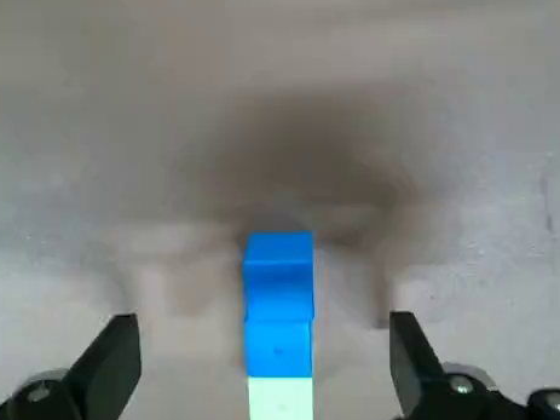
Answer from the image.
Prompt: Is the pale block at pixel column 280, row 403 too far for the gripper's fingertips, given they can travel 2 in at most? Answer yes or no.
Response: no

Prompt: is the blue cube at pixel column 280, row 280 close enough for the fingertips if they can only reach 0.67 in? Answer yes or no.
Response: no

